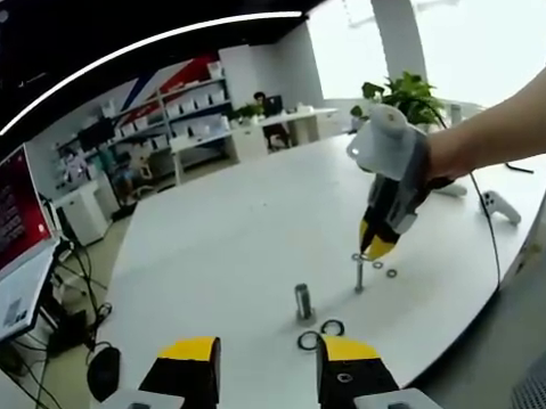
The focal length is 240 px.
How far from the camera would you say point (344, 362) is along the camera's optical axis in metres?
0.078

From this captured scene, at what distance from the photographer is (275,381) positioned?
24.4 centimetres

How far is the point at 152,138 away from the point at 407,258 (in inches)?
215.14

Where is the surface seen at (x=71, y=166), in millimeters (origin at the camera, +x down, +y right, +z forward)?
(-929, -4160, 3689)

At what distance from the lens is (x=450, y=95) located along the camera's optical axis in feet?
5.584

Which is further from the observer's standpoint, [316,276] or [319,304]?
[316,276]

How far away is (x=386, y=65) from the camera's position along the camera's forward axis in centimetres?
235.6

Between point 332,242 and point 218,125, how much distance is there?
125.74 inches

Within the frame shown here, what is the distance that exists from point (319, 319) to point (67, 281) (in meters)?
2.870

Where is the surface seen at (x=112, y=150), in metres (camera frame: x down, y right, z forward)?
(-1.307, -3.573, 4.476)

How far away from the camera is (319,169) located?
907 millimetres

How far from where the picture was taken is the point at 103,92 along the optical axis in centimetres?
416.5

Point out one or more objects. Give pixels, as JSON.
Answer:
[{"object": "thin stud", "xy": [358, 273]}]

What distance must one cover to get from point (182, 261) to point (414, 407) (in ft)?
1.845

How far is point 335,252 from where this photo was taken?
0.454 meters

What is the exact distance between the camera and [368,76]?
2797 millimetres

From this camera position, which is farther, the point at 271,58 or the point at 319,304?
the point at 271,58
